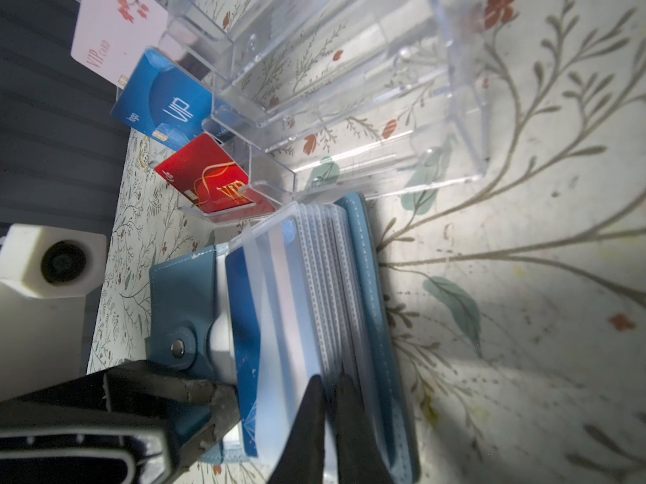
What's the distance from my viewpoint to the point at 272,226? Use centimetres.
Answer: I'd estimate 11.3 centimetres.
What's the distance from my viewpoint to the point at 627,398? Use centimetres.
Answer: I'd estimate 6.3 centimetres.
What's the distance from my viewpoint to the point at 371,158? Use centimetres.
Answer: I'd estimate 12.4 centimetres.
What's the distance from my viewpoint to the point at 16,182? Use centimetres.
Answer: I'd estimate 47.8 centimetres.
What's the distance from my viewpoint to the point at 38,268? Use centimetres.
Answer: I'd estimate 12.9 centimetres.
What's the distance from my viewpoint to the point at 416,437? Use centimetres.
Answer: I'd estimate 9.5 centimetres.
